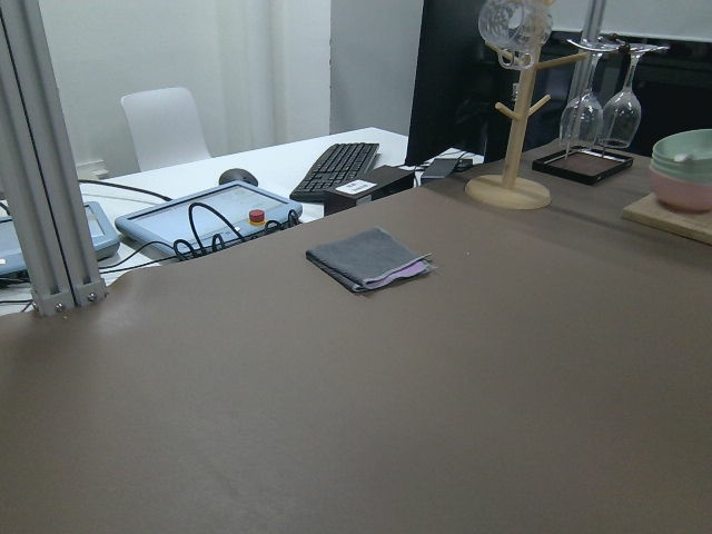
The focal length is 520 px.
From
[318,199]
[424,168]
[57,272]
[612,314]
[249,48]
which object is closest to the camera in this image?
[57,272]

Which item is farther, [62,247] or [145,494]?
[62,247]

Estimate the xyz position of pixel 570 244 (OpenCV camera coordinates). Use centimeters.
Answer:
(31.1, -3.8, 75.3)

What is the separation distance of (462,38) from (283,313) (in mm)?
667

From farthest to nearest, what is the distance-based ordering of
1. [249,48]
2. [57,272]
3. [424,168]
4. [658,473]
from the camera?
[249,48] → [424,168] → [57,272] → [658,473]

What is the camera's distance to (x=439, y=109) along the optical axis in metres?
0.975

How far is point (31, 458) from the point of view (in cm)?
38.4

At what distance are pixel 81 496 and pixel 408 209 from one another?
2.034 ft

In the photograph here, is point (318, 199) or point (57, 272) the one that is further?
point (318, 199)

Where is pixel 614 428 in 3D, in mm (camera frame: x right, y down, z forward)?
(216, 133, 431)

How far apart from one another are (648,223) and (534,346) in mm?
430

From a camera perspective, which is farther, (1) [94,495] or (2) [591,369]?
(2) [591,369]

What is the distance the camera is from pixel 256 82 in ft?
8.265

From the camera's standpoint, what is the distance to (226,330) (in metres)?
0.535

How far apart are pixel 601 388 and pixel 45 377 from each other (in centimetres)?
50.4

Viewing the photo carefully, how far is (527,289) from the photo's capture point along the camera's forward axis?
63.1cm

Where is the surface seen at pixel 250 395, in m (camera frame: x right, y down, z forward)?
(-0.092, 0.109, 0.452)

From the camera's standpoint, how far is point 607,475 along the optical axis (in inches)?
15.30

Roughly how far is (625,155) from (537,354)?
0.828m

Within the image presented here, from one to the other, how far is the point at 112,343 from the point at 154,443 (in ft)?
0.490

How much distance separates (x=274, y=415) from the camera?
0.432 meters

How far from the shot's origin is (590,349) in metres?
0.528

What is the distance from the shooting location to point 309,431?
0.418m
